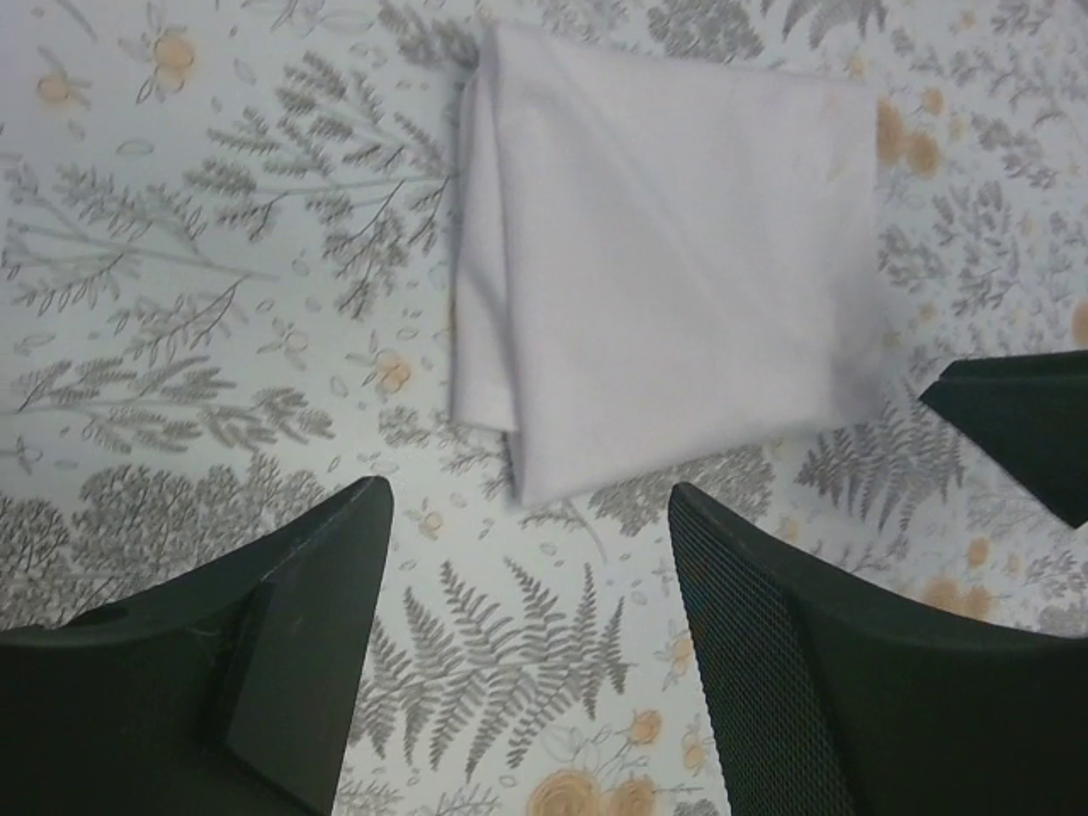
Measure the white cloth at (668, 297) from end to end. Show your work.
Physical span ≈ 19.1 cm
Edge pixels: (666, 465), (673, 62)
Span in pixels = √((673 − 666)² + (465 − 62)²) = 403 px
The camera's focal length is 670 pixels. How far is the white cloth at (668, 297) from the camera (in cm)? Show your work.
Distance from the camera = focal length × physical span / span in pixels = 670 × 19.1 / 403 = 31.8 cm
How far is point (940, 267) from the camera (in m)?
0.433
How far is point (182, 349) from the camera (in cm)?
24.7
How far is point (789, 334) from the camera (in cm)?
34.2
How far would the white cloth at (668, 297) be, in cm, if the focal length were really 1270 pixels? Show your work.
Distance from the camera = focal length × physical span / span in pixels = 1270 × 19.1 / 403 = 60.2 cm
